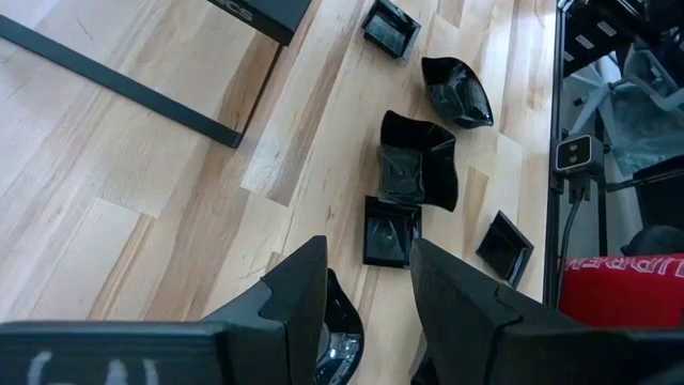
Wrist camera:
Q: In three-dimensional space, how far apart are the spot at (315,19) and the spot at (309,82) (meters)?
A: 0.078
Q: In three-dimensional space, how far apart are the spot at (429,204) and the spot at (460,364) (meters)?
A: 0.268
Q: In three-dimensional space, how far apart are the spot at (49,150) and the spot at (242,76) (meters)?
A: 0.154
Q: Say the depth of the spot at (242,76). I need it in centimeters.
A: 31.1
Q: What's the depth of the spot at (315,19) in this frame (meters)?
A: 0.362
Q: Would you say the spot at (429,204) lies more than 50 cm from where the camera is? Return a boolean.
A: False
